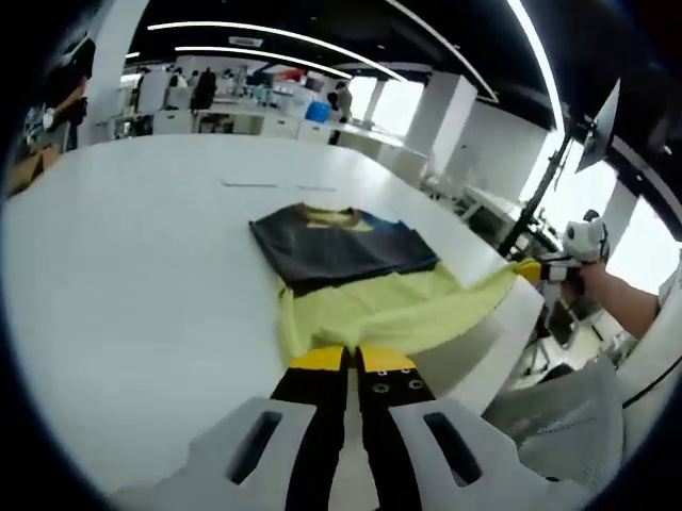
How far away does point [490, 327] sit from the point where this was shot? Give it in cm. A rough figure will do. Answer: about 32 cm
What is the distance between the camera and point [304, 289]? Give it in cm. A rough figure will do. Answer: about 26 cm
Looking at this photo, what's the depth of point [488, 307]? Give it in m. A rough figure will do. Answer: about 0.23 m
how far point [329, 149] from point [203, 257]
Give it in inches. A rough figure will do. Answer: about 36 in
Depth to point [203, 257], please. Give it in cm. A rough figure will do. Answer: about 25 cm
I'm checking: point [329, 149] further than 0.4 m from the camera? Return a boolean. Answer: true
